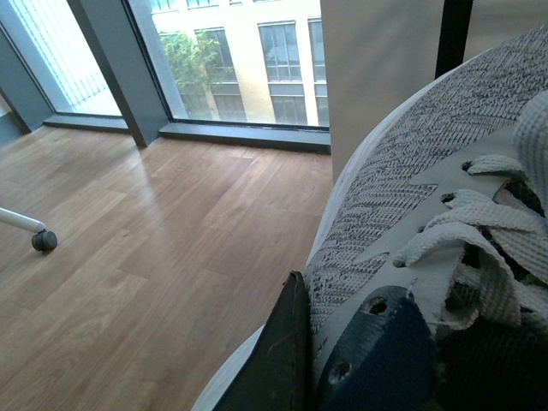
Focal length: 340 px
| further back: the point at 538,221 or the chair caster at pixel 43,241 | The chair caster at pixel 43,241 |
